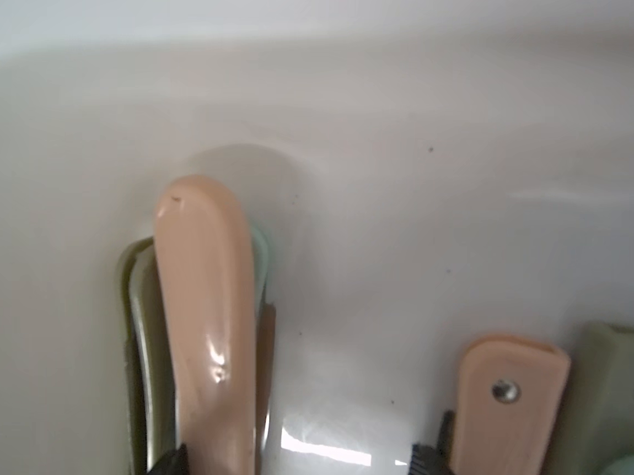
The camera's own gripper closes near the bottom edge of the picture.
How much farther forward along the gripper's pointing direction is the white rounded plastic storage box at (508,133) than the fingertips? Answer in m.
0.025m
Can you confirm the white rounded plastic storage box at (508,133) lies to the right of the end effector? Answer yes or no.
yes
